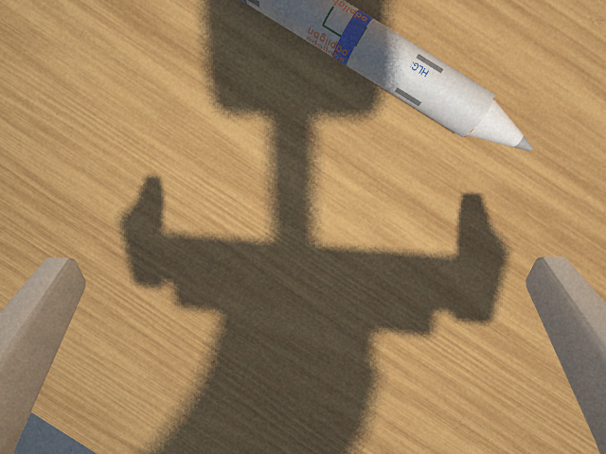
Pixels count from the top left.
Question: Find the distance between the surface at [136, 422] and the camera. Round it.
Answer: 10 in.

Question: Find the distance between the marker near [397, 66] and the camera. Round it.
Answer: 5 in.

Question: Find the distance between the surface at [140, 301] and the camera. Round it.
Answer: 8 in.

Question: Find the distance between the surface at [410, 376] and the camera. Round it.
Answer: 8 in.

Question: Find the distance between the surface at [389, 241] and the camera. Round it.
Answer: 7 in.

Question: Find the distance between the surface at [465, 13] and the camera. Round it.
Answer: 5 in.

